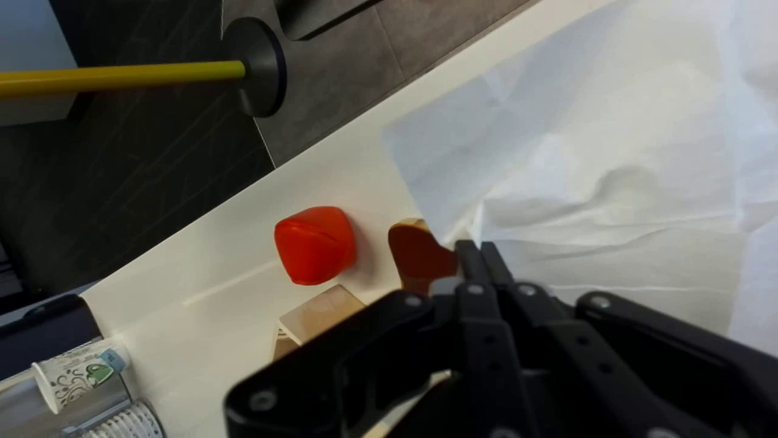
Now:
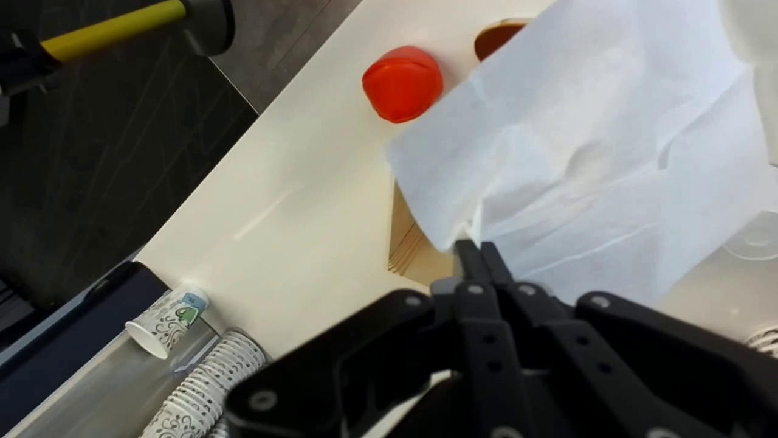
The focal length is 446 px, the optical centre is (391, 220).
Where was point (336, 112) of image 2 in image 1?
[266, 240]
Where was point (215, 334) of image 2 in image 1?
[127, 399]
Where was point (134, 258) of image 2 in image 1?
[80, 293]
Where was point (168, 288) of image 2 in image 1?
[99, 335]
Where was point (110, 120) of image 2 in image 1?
[152, 143]
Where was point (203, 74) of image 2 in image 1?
[244, 130]
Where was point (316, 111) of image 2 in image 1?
[250, 230]
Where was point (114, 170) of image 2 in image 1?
[139, 187]
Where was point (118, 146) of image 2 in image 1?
[150, 168]
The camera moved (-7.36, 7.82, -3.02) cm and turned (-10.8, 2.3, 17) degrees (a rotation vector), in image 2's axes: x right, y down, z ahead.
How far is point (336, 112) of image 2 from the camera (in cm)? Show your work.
Same point in image 1: (266, 240)
Lens distortion: small
Without the rotation = (266, 240) rotated by (10.8, -2.3, -17) degrees = (246, 196)
Disparity in x = 246 - 336 = -90 px
Pixels from centre = 246 - 391 = -145 px
Depth = (focal length * move right - pixels from centre * move ahead) / disparity = (446 * (-7.36) - (-145) * (-3.02)) / (-90) = (-3282.56 - 437.9) / (-90) = -3720.46 / (-90) = 41.3 cm
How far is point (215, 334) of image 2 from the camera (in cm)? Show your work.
Same point in image 1: (127, 399)
Lens distortion: small
Without the rotation = (127, 399) rotated by (10.8, -2.3, -17) degrees = (171, 378)
Disparity in x = 171 - 215 = -44 px
Pixels from centre = 171 - 391 = -220 px
Depth = (focal length * move right - pixels from centre * move ahead) / disparity = (446 * (-7.36) - (-220) * (-3.02)) / (-44) = (-3282.56 - 664.4) / (-44) = -3946.96 / (-44) = 89.7 cm
